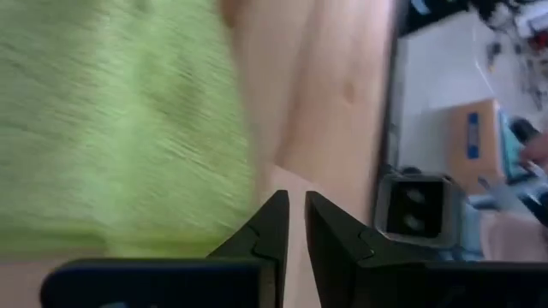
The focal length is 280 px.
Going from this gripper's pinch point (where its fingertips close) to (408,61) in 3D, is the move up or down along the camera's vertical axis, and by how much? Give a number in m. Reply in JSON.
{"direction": "up", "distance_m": 0.109}

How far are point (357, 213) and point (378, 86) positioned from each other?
0.351ft

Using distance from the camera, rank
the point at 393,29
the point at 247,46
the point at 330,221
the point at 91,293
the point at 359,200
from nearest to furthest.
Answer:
the point at 91,293
the point at 330,221
the point at 247,46
the point at 359,200
the point at 393,29

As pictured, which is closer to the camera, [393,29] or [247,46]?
[247,46]

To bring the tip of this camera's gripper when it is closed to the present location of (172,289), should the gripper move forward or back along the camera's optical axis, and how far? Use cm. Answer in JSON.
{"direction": "back", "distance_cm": 7.4}

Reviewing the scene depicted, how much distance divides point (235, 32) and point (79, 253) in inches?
4.63

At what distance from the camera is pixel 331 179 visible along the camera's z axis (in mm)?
179

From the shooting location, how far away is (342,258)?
0.065 meters

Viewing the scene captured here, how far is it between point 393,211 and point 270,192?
0.101 m

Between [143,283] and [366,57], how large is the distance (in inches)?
8.84

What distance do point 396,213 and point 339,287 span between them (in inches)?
5.57

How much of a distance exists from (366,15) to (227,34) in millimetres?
142

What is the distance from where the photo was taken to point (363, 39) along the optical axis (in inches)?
8.64

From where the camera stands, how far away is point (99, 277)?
3.4 centimetres

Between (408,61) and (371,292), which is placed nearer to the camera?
(371,292)

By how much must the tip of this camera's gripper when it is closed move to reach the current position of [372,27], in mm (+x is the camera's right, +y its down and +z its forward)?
(70, -126, 120)

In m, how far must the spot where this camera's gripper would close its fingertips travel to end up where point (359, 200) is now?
0.098

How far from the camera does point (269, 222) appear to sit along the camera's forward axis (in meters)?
0.077

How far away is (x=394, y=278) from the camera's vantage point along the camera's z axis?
4.4 centimetres

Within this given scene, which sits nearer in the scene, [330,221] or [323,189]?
[330,221]

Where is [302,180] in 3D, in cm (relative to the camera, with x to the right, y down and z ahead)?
(1.5, 1.4, 16.2)

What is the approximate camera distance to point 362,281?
0.183ft

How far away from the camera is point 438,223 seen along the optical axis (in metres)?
0.172

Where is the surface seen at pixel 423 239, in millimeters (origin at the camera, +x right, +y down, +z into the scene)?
(93, 53, 174)

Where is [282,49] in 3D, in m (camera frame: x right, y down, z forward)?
(0.003, -0.062, 0.160)

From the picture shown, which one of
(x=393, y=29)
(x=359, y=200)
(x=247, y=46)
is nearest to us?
(x=247, y=46)

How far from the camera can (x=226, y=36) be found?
0.452 feet
